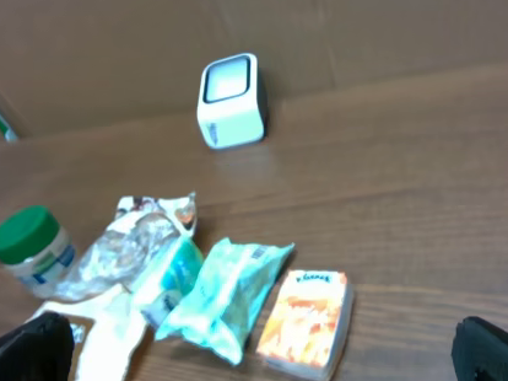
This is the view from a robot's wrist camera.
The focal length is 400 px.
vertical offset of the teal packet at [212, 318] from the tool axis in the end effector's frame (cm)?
14.0cm down
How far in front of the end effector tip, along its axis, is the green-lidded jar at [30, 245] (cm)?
25.9cm
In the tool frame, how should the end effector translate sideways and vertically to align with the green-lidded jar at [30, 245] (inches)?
9.2in to the left, 5.6in down
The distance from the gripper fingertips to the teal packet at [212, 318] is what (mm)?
214mm
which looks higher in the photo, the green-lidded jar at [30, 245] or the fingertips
the green-lidded jar at [30, 245]
